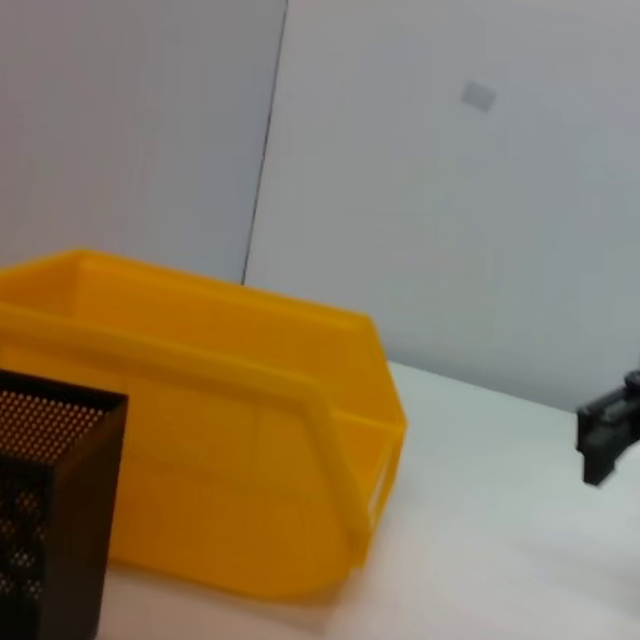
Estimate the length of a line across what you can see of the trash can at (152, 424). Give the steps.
Physical span ≈ 17.3 cm
Opposite edges: (120, 567), (188, 273)
Span in pixels = √((188 − 120)² + (567 − 273)²) = 302 px
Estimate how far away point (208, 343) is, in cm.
53.1
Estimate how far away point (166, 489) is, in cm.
42.2
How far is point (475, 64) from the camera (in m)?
0.841
